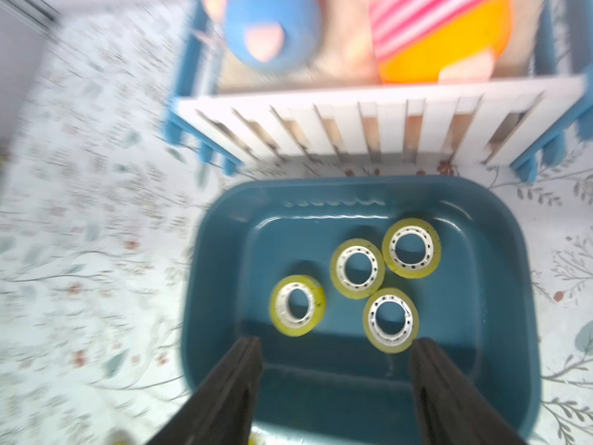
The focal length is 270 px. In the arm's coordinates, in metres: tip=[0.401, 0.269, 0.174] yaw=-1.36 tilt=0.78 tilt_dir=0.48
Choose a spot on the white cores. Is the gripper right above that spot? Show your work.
White cores: pixel (390, 320)
Spot straight below the gripper: (375, 316)
Error right in the picture: about 0.012 m
Error up in the picture: about -0.003 m
Picture right, in the arm's axes = (cos(yaw), sin(yaw)) = (cos(-1.36), sin(-1.36)) = (0.209, -0.978)
Picture up, in the arm's axes = (-sin(yaw), cos(yaw)) = (0.978, 0.209)
Move = error right * picture right + error up * picture up = 0.012 * (0.209, -0.978) + (-0.003) * (0.978, 0.209) = (0.000, -0.012) m
New position = tip + move = (0.401, 0.269) + (0.000, -0.012) = (0.401, 0.257) m
Distance to move = sqrt(0.000^2 + (-0.012)^2) = 0.012 m
Lined up (within 0.02 m)? 0.012 < 0.02, so yes
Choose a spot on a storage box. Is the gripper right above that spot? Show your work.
Storage box: pixel (212, 299)
Spot straight below the gripper: (375, 316)
Error right in the picture: about -0.138 m
Error up in the picture: about 0.011 m
Picture right, in the arm's axes = (cos(yaw), sin(yaw)) = (cos(-1.36), sin(-1.36)) = (0.209, -0.978)
Picture up, in the arm's axes = (-sin(yaw), cos(yaw)) = (0.978, 0.209)
Move = error right * picture right + error up * picture up = -0.138 * (0.209, -0.978) + 0.011 * (0.978, 0.209) = (-0.018, 0.137) m
New position = tip + move = (0.401, 0.269) + (-0.018, 0.137) = (0.383, 0.406) m
Distance to move = sqrt((-0.018)^2 + 0.137^2) = 0.138 m
Lined up (within 0.02 m)? 0.138 >= 0.02, so no
